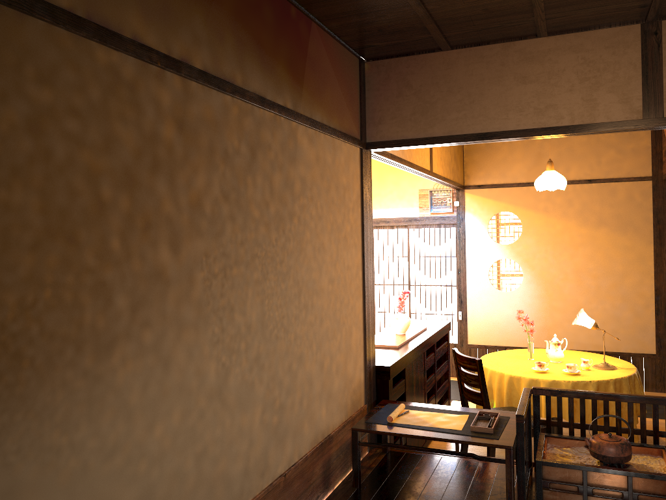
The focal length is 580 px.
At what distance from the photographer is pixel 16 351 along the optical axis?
1.42 metres

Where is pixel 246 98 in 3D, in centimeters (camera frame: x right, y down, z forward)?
(-37, -57, 244)

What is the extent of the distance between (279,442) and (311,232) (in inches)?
41.6

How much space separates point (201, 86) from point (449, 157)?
4798mm

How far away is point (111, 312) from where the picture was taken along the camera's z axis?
5.65ft

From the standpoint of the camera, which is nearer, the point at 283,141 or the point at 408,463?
the point at 283,141

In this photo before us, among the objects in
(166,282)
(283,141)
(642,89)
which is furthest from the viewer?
(642,89)

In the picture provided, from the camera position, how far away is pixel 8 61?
1.42 m

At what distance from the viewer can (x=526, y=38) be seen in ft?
11.4

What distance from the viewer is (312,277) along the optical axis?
307cm

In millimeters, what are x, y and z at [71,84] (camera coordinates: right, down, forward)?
(-725, -411, 1601)

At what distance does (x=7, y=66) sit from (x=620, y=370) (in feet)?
16.2

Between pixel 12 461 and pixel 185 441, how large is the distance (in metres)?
0.70

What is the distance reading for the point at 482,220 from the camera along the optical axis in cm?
739

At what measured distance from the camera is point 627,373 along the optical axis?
4.74 metres

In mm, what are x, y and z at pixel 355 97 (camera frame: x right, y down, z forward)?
(146, -882, 3743)

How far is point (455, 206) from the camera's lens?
295 inches

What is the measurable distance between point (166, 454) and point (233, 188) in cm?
103

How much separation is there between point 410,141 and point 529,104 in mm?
762

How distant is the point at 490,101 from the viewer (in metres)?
3.58

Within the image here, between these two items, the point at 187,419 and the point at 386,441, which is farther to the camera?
the point at 386,441

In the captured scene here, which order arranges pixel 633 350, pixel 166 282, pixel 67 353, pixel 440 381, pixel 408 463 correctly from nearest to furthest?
pixel 67 353 < pixel 166 282 < pixel 408 463 < pixel 440 381 < pixel 633 350

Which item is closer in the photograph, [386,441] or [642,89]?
[642,89]
